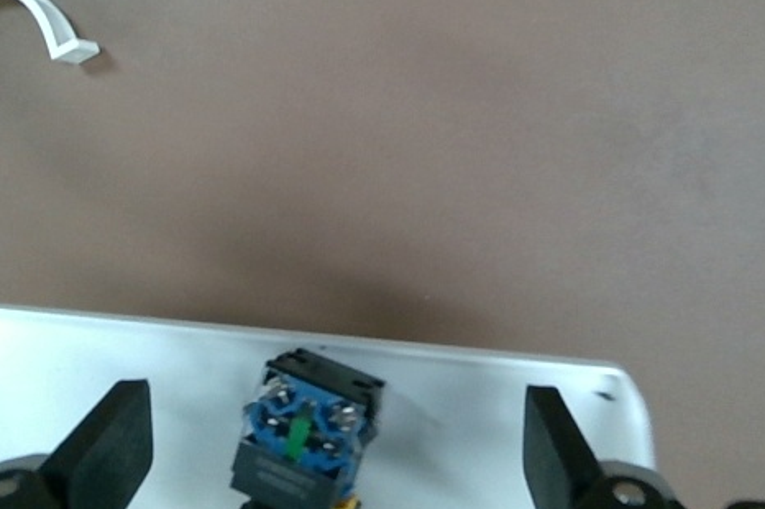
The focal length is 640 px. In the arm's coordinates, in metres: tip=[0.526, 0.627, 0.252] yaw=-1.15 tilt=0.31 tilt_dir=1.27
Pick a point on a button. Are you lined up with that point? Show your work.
Button: at (332, 414)
Spot straight below the gripper: (383, 359)
Gap right in the picture ≈ -0.011 m
Gap up in the picture ≈ -0.012 m
Picture right, in the arm's axes = (cos(yaw), sin(yaw)) = (cos(-1.15), sin(-1.15)) = (0.408, -0.913)
Picture up, in the arm's axes = (-sin(yaw), cos(yaw)) = (0.913, 0.408)
Move = gap right × picture right + gap up × picture up = -0.011 × (0.408, -0.913) + (-0.012) × (0.913, 0.408) = (-0.015, 0.005) m
New position = tip + move = (0.526, 0.627) + (-0.015, 0.005) = (0.511, 0.632) m
Length of the move = √((-0.015)² + 0.005²) = 0.016 m
Lined up (within 0.02 m)? 0.016 < 0.02, so yes
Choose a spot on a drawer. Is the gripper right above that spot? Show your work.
Drawer: at (36, 386)
Spot straight below the gripper: (383, 359)
Gap right in the picture ≈ -0.139 m
Gap up in the picture ≈ -0.016 m
Picture right, in the arm's axes = (cos(yaw), sin(yaw)) = (cos(-1.15), sin(-1.15)) = (0.408, -0.913)
Picture up, in the arm's axes = (-sin(yaw), cos(yaw)) = (0.913, 0.408)
Move = gap right × picture right + gap up × picture up = -0.139 × (0.408, -0.913) + (-0.016) × (0.913, 0.408) = (-0.071, 0.120) m
New position = tip + move = (0.526, 0.627) + (-0.071, 0.120) = (0.455, 0.747) m
Length of the move = √((-0.071)² + 0.120²) = 0.139 m
Lined up (within 0.02 m)? 0.139 ≥ 0.02, so no
